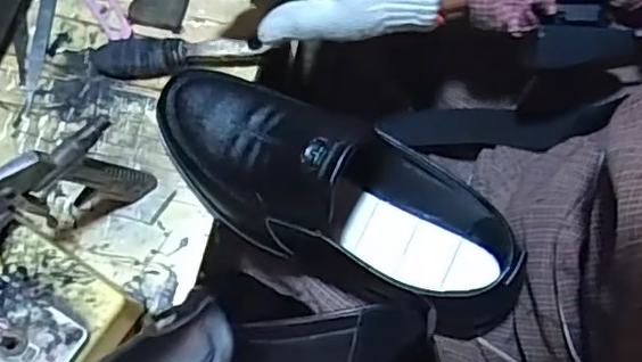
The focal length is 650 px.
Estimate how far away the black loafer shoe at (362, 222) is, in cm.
44.3
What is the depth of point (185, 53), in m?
0.497
